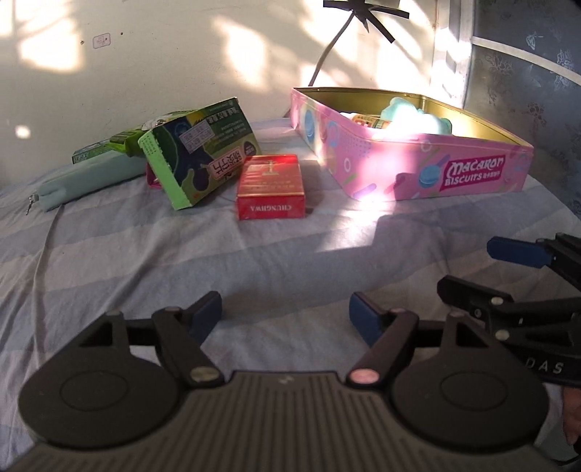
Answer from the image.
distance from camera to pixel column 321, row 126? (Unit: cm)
29.9 centimeters
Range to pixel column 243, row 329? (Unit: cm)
14.9 centimeters
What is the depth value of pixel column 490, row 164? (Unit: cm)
24.4 centimeters
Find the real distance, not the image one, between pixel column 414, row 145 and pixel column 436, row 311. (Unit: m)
0.147 meters
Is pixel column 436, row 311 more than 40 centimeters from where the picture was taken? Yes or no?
no
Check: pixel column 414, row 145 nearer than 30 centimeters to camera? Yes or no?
yes
